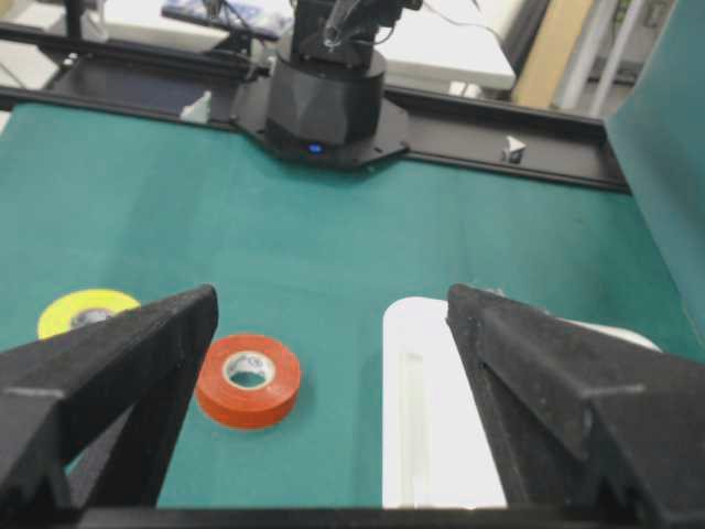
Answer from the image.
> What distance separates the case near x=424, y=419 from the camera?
49.7 cm
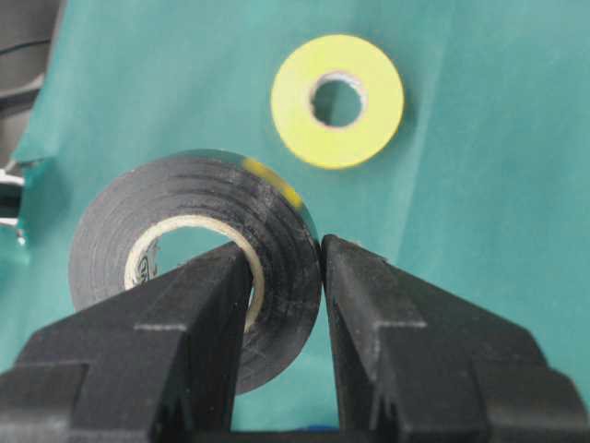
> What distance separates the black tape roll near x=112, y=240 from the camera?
14.4 cm
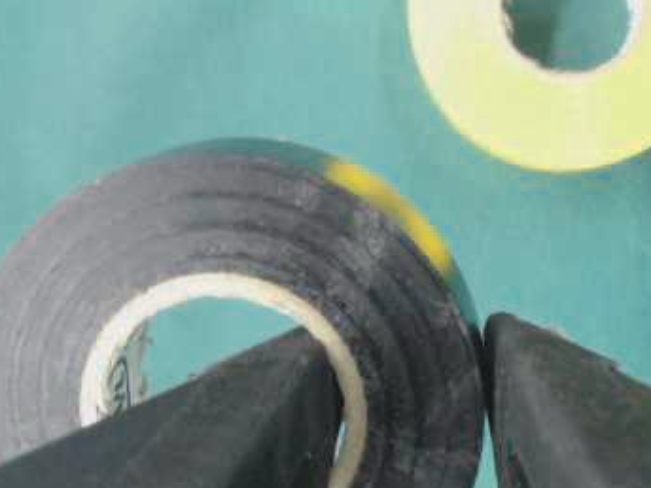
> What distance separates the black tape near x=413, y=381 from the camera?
14.3 cm
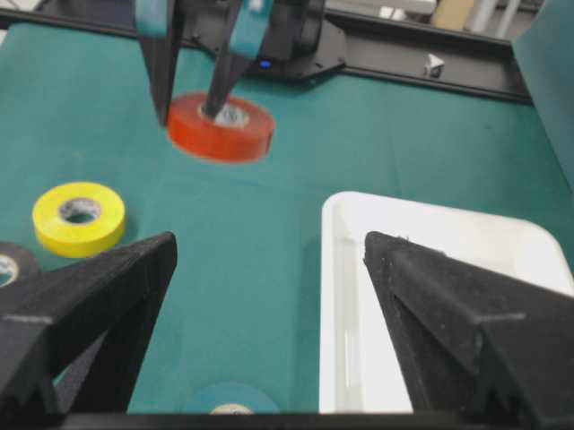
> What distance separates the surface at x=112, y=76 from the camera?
65.0 cm
